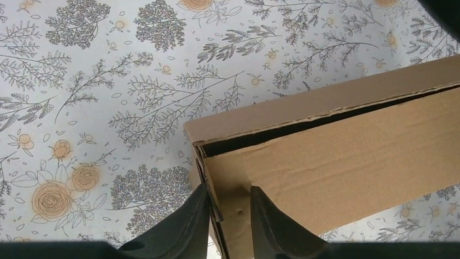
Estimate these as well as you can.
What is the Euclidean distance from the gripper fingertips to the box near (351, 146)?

2.9 inches

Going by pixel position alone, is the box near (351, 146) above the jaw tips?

yes

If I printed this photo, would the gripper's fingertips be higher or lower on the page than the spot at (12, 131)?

lower

